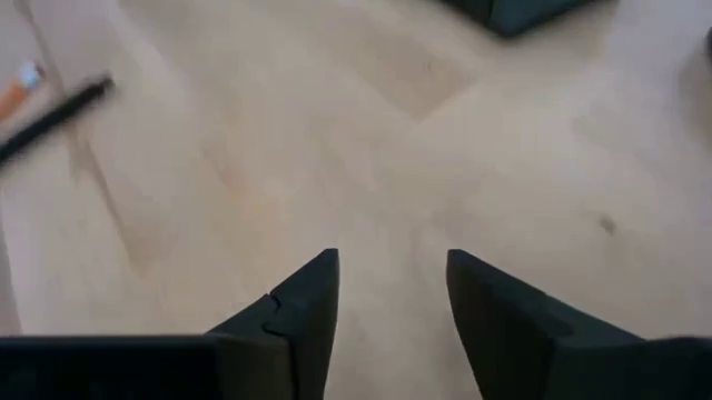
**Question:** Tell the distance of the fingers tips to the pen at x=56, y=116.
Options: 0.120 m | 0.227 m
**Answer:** 0.227 m

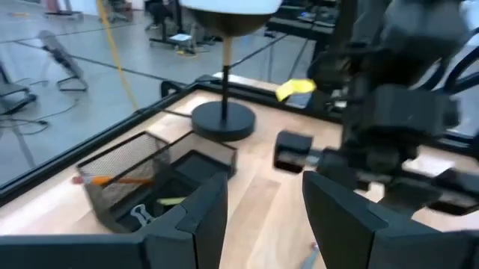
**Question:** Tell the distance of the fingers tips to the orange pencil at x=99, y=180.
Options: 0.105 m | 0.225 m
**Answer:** 0.225 m

